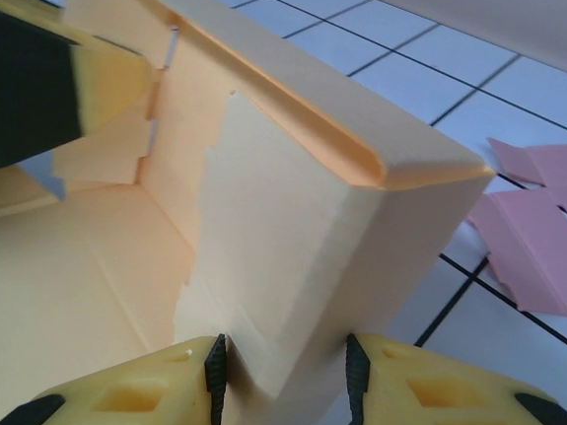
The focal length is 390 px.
> Which is the more faraway one, the box @ <289, 228> or the point at <15, 154>?
The point at <15, 154>.
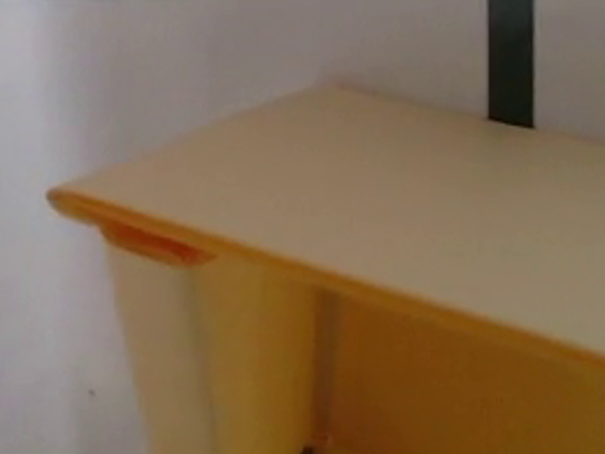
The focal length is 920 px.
> Which is the more faraway one, the point at <24, 166> or the point at <585, 147>?
The point at <24, 166>.
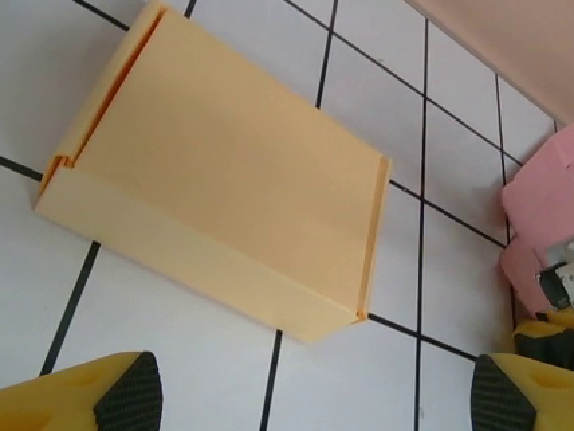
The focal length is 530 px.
> Which is the more faraway one, the point at <529, 27> or the point at <193, 126>?
The point at <529, 27>.
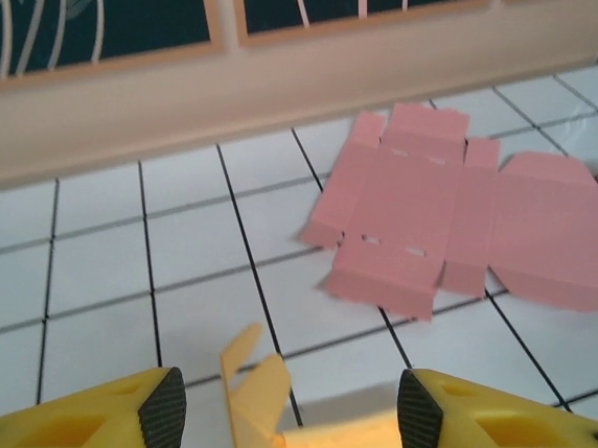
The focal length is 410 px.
> Which is the more faraway one, the point at <595, 314> or the pink sheet @ <444, 219>?
The pink sheet @ <444, 219>.
